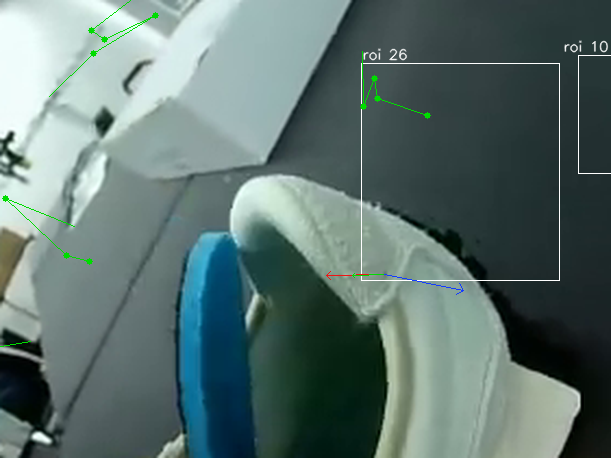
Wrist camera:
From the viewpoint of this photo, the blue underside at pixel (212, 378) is 9.8 cm away.
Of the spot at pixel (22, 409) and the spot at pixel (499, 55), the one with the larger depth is the spot at pixel (22, 409).
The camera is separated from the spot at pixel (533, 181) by 19.4 cm.
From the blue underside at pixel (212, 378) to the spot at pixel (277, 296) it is 4.8 cm.
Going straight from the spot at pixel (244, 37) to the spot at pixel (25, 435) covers 198.8 cm.
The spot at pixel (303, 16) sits 43.0 cm from the camera.
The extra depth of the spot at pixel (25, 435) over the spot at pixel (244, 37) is 120.5 cm.
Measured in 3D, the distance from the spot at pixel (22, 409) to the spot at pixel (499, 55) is 257.3 cm.
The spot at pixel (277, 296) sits 14.3 cm from the camera.
